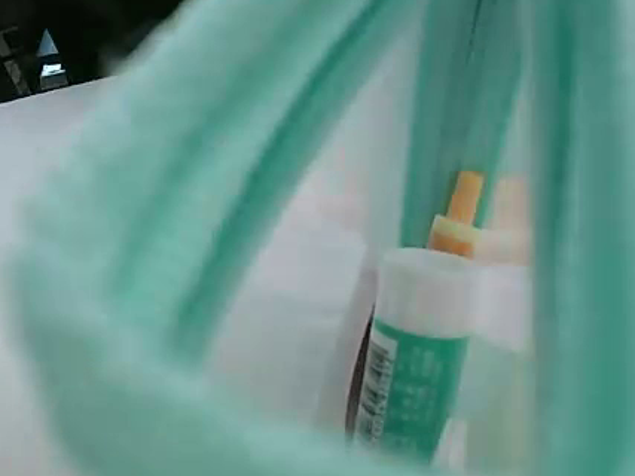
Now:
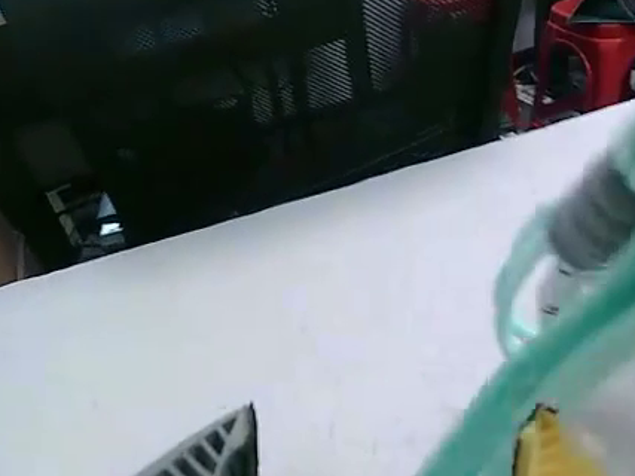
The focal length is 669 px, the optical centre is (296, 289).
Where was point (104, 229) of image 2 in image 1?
[45, 71]
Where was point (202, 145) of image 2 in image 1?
out of view
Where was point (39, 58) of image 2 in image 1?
out of view
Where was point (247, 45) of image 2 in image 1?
out of view
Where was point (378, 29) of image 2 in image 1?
out of view
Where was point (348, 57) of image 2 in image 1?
out of view
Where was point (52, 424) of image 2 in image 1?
out of view
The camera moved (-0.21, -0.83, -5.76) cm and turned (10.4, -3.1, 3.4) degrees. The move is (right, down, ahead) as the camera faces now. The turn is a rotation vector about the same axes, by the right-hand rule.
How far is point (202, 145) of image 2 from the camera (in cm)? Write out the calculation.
Same point in image 1: out of view, so can't triangulate
Estimated depth ≈ 63.2 cm
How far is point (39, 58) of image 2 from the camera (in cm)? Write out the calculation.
Same point in image 1: out of view, so can't triangulate
Estimated depth ≈ 53.0 cm
